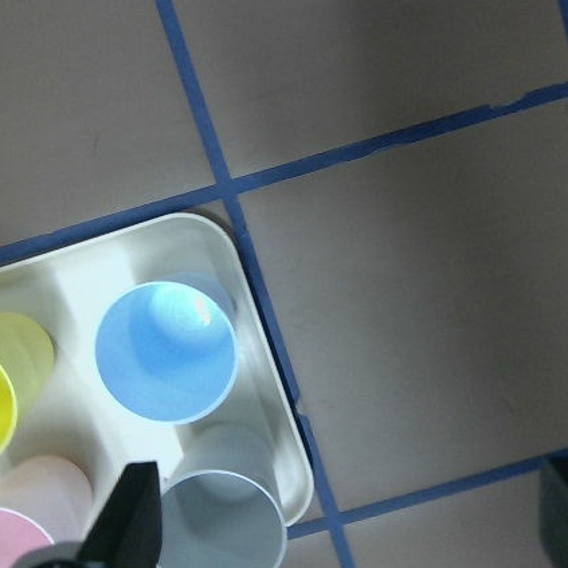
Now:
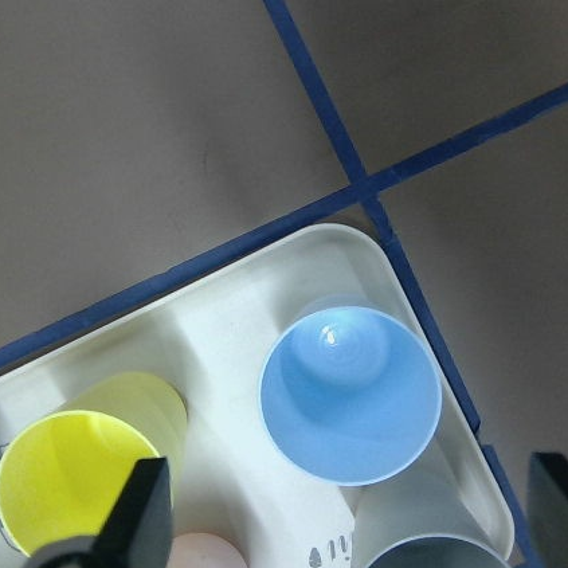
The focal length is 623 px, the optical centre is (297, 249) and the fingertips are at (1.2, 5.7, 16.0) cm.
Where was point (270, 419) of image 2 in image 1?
[103, 364]
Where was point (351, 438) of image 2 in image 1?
[174, 389]
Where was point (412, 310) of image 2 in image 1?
[251, 295]
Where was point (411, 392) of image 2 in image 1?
[226, 359]
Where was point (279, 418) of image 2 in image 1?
[116, 365]
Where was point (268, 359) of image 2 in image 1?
[106, 314]
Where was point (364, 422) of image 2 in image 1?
[189, 378]
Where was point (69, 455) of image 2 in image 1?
out of view
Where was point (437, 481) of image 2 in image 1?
[255, 438]
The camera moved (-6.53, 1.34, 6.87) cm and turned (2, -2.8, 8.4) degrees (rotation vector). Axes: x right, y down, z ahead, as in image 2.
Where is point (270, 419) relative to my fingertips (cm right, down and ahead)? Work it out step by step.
In image 1: (103, 364)
Lens distortion: small
Without the rotation = (103, 364) rotated by (-2, 2.8, -8.4) degrees = (155, 410)
Parallax in x = 155 - 270 = -115 px
Pixels from centre = 155 - 297 = -142 px
Depth = (focal length * move right - pixels from centre * move ahead) / parallax = (623 * (-6.53) - (-142) * 6.87) / (-115) = (-4068.19 - (-975.54)) / (-115) = -3092.65 / (-115) = 26.9 cm
Right of the camera = (x - centre x) * depth / focal length = (270 - 297) * 26.9 / 623 = -1.2 cm
Down from the camera = (y - centre y) * depth / focal length = (419 - 249) * 26.9 / 623 = 7.3 cm
Offset = (right, down, depth) - fingertips = (-1.2, 7.3, 26.9) - (1.2, 5.7, 16.0) = (-2.4, 1.6, 10.9) cm
Would the fingertips close on that exact spot? no
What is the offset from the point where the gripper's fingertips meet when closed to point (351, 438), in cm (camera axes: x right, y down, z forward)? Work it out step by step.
In image 1: (174, 389)
Lens distortion: small
Without the rotation = (174, 389) rotated by (-2, 2.8, -8.4) degrees = (228, 425)
Parallax in x = 228 - 351 = -123 px
Pixels from centre = 228 - 297 = -69 px
Depth = (focal length * move right - pixels from centre * move ahead) / parallax = (623 * (-6.53) - (-69) * 6.87) / (-123) = (-4068.19 - (-474.03)) / (-123) = -3594.16 / (-123) = 29.2 cm
Right of the camera = (x - centre x) * depth / focal length = (351 - 297) * 29.2 / 623 = 2.5 cm
Down from the camera = (y - centre y) * depth / focal length = (438 - 249) * 29.2 / 623 = 8.9 cm
Offset = (right, down, depth) - fingertips = (2.5, 8.9, 29.2) - (1.2, 5.7, 16.0) = (1.3, 3.2, 13.2) cm
Would the fingertips close on that exact spot? no
